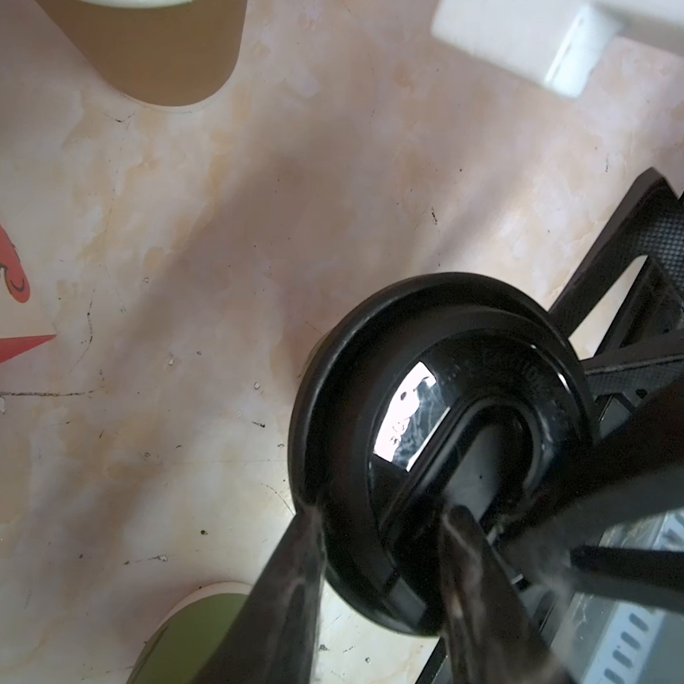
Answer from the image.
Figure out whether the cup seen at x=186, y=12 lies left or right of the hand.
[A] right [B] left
B
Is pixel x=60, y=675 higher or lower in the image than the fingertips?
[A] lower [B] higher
A
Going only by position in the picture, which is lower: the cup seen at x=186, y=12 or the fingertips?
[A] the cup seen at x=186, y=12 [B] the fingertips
B
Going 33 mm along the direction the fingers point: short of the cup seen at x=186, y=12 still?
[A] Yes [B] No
A
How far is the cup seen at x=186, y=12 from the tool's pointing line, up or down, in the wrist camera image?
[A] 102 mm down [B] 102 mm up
B
